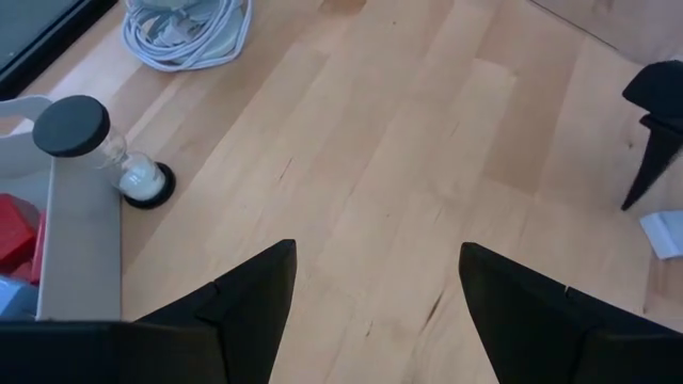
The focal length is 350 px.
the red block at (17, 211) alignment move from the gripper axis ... Left 27.9 centimetres; down 5.3 centimetres
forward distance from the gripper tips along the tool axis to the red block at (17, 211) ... 16.2 centimetres
